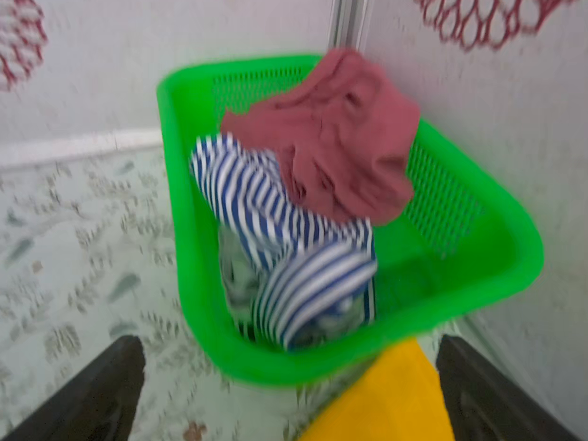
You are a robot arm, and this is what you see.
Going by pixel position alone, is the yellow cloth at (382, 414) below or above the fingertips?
In the frame, the yellow cloth at (382, 414) is below the fingertips.
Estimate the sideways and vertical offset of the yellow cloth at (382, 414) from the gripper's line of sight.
In the wrist camera view, aligning the jaws with the yellow cloth at (382, 414) takes a move of 6.3 centimeters right and 14.9 centimeters down.
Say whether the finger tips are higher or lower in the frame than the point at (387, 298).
In the frame, the finger tips appear lower than the point at (387, 298).
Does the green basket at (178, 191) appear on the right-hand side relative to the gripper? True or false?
False.
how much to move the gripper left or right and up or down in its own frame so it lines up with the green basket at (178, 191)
In the gripper frame, pointing the fingers straight at the green basket at (178, 191) calls for a shift of 8.9 centimeters left and 3.3 centimeters down.
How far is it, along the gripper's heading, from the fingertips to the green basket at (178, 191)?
To be level with the green basket at (178, 191), the gripper must still advance 15.2 centimeters.
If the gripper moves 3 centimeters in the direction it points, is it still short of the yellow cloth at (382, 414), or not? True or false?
True.
